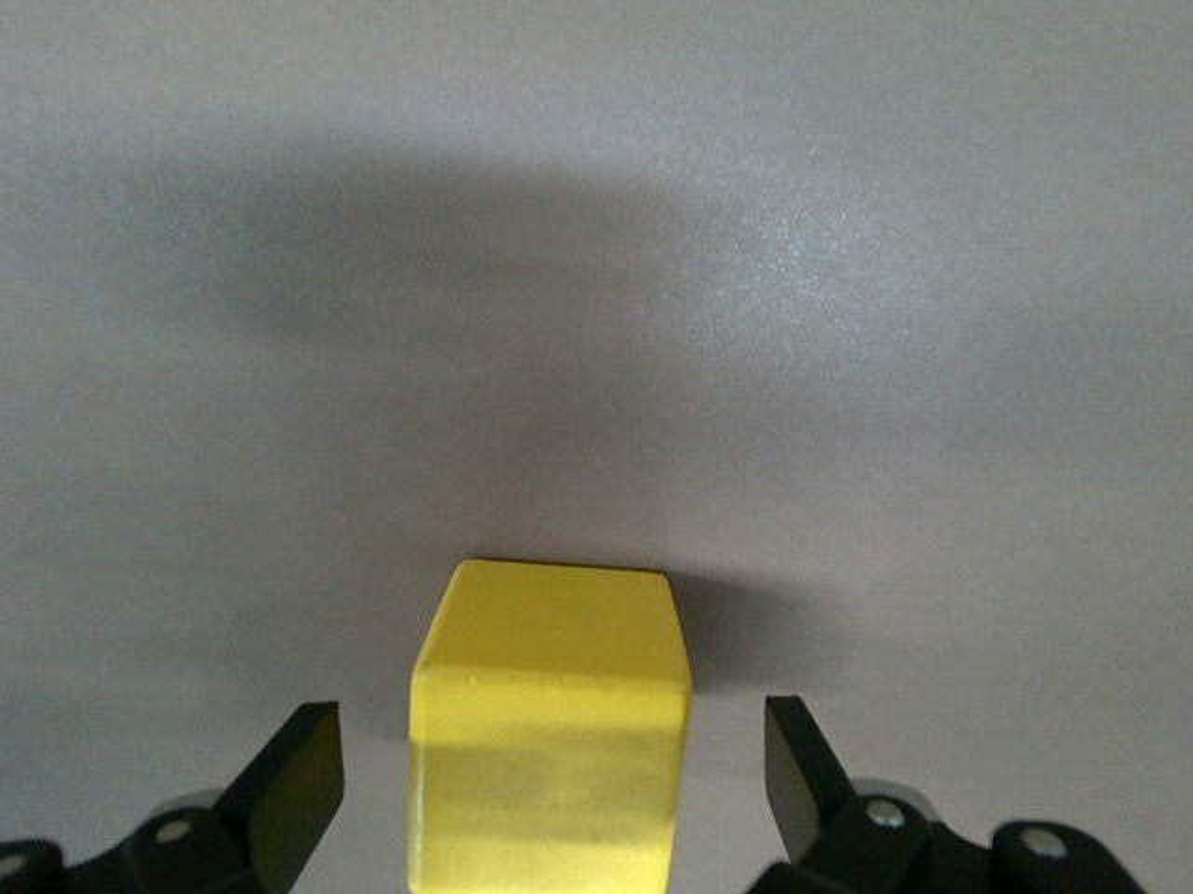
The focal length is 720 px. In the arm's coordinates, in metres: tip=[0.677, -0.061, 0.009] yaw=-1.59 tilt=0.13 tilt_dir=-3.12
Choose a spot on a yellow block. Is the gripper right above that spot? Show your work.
Yellow block: at (548, 745)
Going straight down, the gripper lands at: (553, 712)
Error right in the picture ≈ 0.001 m
Error up in the picture ≈ 0.016 m, after correcting for the viewing angle (in raw pixels, the point is below the landing spot)
Picture right, in the arm's axes = (cos(yaw), sin(yaw)) = (cos(-1.59), sin(-1.59)) = (-0.019, -1.000)
Picture up, in the arm's axes = (-sin(yaw), cos(yaw)) = (1.000, -0.019)
Move = error right * picture right + error up * picture up = 0.001 * (-0.019, -1.000) + 0.016 * (1.000, -0.019) = (0.016, -0.001) m
New position = tip + move = (0.677, -0.061) + (0.016, -0.001) = (0.693, -0.062) m
Length of the move = sqrt(0.016^2 + (-0.001)^2) = 0.016 m
Lined up (within 0.02 m)? 0.016 < 0.02, so yes
